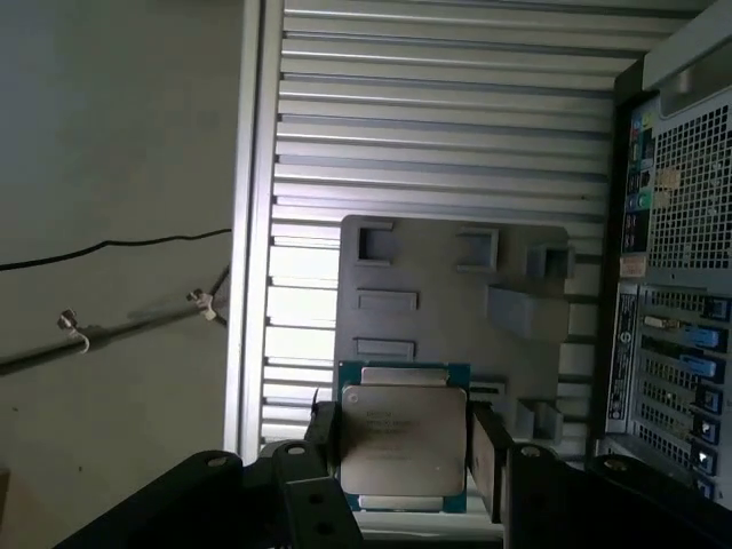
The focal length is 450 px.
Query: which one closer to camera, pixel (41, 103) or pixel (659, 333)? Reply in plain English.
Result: The closer one is pixel (659, 333).
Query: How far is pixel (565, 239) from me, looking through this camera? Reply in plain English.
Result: Looks like 0.43 meters.
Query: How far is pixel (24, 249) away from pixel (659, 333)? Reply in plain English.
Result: That's roughly 1.54 meters.
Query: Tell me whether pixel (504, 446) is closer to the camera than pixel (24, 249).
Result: yes
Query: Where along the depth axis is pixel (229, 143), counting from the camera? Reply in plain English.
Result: 1.27 meters or so.
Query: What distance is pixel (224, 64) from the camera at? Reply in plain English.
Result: The camera is 1.26 meters from pixel (224, 64).
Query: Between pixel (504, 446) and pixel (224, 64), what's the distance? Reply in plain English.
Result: roughly 1.38 meters
